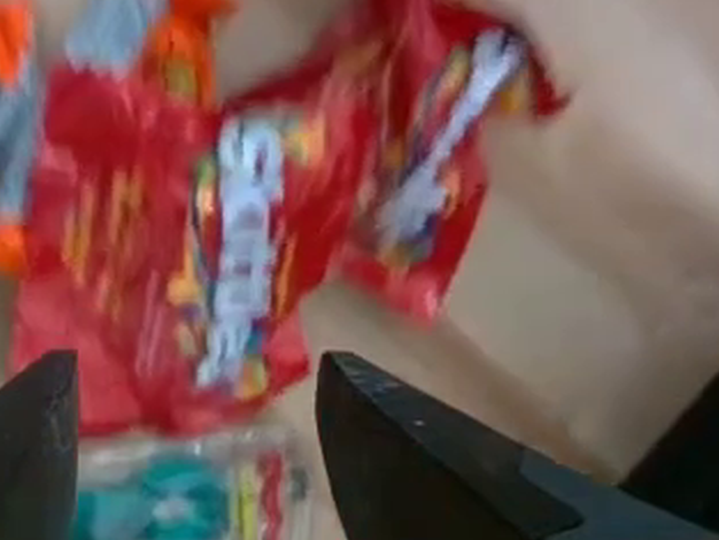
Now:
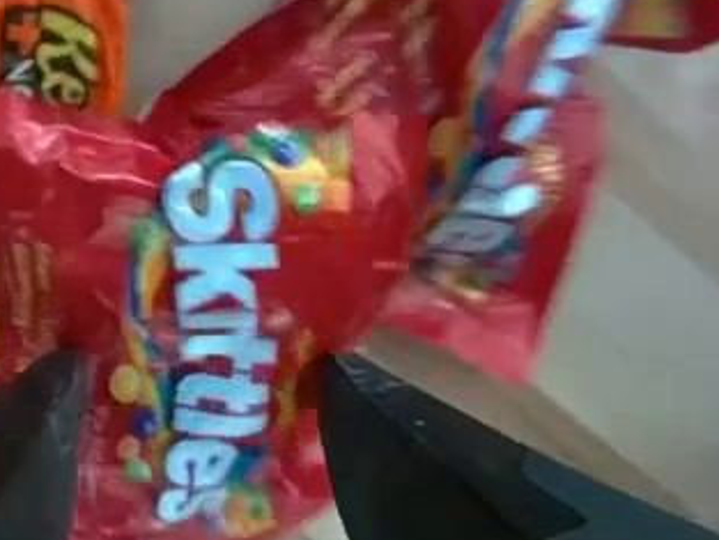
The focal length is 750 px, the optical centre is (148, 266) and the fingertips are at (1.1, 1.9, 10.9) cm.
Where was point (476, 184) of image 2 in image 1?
[408, 184]
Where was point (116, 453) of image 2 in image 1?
[171, 338]
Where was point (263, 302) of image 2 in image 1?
[271, 217]
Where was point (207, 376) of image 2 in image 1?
[235, 276]
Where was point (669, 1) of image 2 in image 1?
[527, 87]
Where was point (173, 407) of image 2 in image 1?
[212, 301]
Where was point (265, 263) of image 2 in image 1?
[274, 192]
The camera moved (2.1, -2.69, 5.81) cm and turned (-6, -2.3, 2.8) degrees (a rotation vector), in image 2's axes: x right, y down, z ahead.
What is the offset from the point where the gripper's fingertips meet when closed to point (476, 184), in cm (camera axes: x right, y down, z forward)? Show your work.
Match in image 1: (408, 184)
Lens distortion: small
Corrected for the turn = (408, 184) rotated by (6, 2.3, -2.8) degrees = (441, 88)
Parallax in y = 88 - 184 = -96 px
Pixels from centre = 88 - 266 = -178 px
Depth = (focal length · move down - pixels from centre · move ahead) / parallax = (750 · (-2.69) - (-178) · 5.81) / (-96) = (-2017.5 - (-1034.18)) / (-96) = -983.32 / (-96) = 10.2 cm
Right of the camera = (x - centre x) · depth / focal length = (476 - 148) · 10.2 / 750 = 4.5 cm
Down from the camera = (y - centre y) · depth / focal length = (184 - 266) · 10.2 / 750 = -1.1 cm
From the fingertips = (right, down, depth) - fingertips = (4.5, -1.1, 10.2) - (1.1, 1.9, 10.9) = (3.4, -3.0, -0.7) cm
Between the fingers? no
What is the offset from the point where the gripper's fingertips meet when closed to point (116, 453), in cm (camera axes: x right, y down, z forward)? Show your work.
Match in image 1: (171, 338)
Lens distortion: small
Corrected for the turn = (171, 338) rotated by (6, 2.3, -2.8) degrees = (203, 257)
Parallax in y = 257 - 453 = -196 px
Pixels from centre = 257 - 266 = -9 px
Depth = (focal length · move down - pixels from centre · move ahead) / parallax = (750 · (-2.69) - (-9) · 5.81) / (-196) = (-2017.5 - (-52.29)) / (-196) = -1965.21 / (-196) = 10.0 cm
Right of the camera = (x - centre x) · depth / focal length = (116 - 148) · 10.0 / 750 = -0.4 cm
Down from the camera = (y - centre y) · depth / focal length = (453 - 266) · 10.0 / 750 = 2.5 cm
From the fingertips = (right, down, depth) - fingertips = (-0.4, 2.5, 10.0) - (1.1, 1.9, 10.9) = (-1.5, 0.6, -0.9) cm
Between the fingers? yes
